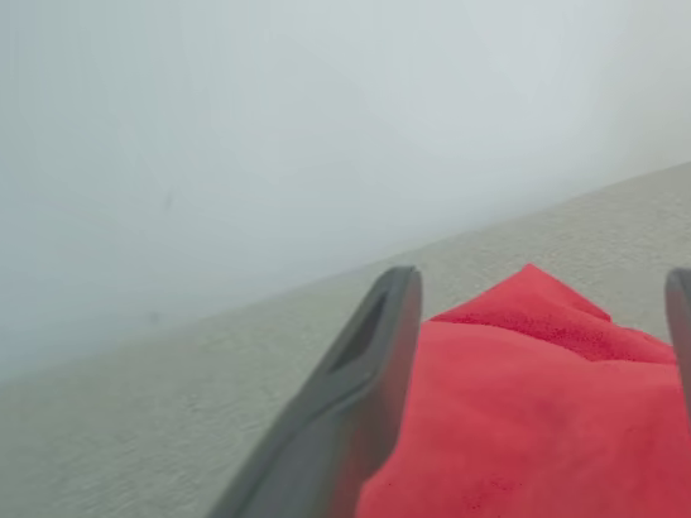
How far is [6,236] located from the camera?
457mm

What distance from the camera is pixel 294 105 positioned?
49.9 centimetres

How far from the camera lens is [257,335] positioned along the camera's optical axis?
32.1 centimetres

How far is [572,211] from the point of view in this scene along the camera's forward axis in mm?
444

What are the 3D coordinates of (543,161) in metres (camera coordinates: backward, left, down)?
(-0.629, -0.210, -0.108)

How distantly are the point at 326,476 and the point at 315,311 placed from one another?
0.868 feet

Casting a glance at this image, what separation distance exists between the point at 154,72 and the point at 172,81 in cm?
1.2

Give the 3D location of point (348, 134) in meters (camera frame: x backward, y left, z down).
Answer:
(-0.528, -0.003, -0.105)

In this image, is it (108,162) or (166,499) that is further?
(108,162)

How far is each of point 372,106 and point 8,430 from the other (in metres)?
0.354

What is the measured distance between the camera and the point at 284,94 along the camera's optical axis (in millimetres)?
492

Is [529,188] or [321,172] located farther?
[529,188]

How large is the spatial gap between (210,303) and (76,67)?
19.9cm

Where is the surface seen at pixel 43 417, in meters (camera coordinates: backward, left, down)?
(-0.279, 0.118, 0.064)

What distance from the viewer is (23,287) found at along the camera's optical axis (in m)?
0.475

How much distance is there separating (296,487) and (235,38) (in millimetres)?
435

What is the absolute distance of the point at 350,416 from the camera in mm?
79

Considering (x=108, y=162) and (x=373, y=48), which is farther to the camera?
(x=373, y=48)

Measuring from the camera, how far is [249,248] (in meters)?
0.534

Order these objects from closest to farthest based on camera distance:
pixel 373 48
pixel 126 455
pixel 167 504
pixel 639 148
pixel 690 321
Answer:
1. pixel 690 321
2. pixel 167 504
3. pixel 126 455
4. pixel 373 48
5. pixel 639 148

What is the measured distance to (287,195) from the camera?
52.8cm

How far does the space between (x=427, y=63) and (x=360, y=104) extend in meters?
0.071

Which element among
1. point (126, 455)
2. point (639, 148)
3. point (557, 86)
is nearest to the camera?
point (126, 455)
